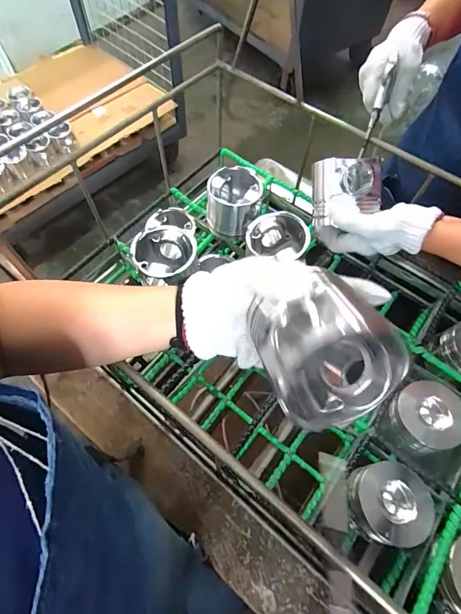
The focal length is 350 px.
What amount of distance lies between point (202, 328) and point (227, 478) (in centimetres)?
33.7

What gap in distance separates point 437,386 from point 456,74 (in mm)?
469

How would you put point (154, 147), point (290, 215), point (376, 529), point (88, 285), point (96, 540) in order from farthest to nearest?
point (154, 147) > point (290, 215) > point (376, 529) > point (88, 285) > point (96, 540)

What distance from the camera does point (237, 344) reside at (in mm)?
316

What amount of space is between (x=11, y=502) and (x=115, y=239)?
0.518 meters

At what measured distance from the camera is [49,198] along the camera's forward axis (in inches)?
55.37

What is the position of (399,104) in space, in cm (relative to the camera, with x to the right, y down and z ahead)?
(25.3, -30.7, 52.5)

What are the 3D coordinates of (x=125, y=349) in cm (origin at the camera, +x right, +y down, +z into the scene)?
(-9.9, 3.9, 32.6)

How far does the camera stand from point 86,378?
57.1 cm

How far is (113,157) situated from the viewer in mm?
1523

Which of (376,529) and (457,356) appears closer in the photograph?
(376,529)

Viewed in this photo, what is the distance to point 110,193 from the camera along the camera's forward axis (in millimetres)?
1710

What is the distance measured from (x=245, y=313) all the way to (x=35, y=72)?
1.904m

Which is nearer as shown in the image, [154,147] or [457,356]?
[457,356]

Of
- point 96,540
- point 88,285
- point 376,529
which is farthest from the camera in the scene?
point 376,529

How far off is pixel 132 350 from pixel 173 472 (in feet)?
0.883

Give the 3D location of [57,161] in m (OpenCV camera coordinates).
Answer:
(-0.681, -0.574, 1.352)

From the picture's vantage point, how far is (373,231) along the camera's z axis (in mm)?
452

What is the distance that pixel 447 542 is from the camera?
43.3 cm

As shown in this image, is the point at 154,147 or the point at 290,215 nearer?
the point at 290,215

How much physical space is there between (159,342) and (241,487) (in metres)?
0.332

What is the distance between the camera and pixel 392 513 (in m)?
0.457

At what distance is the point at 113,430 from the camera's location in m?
0.535
